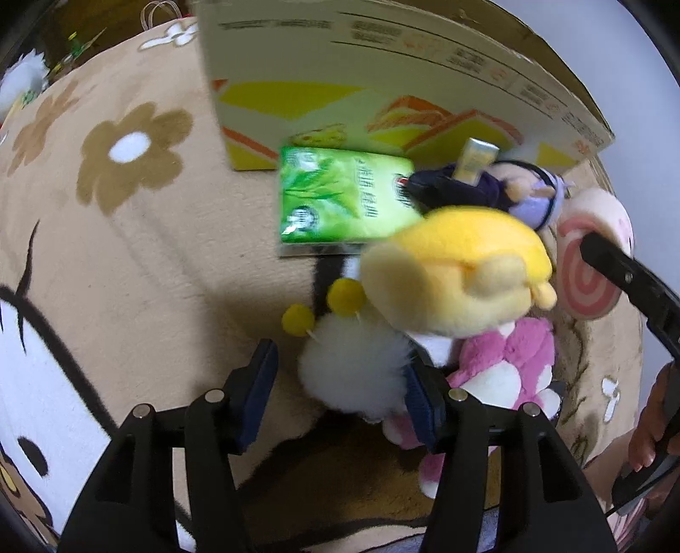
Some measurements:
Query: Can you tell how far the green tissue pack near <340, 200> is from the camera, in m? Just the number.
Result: 0.116
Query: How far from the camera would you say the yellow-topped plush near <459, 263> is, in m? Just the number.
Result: 0.075
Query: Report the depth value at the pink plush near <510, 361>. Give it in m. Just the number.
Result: 0.114
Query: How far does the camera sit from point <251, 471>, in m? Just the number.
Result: 0.113
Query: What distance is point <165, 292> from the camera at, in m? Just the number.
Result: 0.121
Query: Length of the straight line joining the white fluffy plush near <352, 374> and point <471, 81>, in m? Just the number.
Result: 0.138
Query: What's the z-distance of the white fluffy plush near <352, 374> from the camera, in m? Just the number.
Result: 0.105
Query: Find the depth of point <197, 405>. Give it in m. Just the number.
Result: 0.068
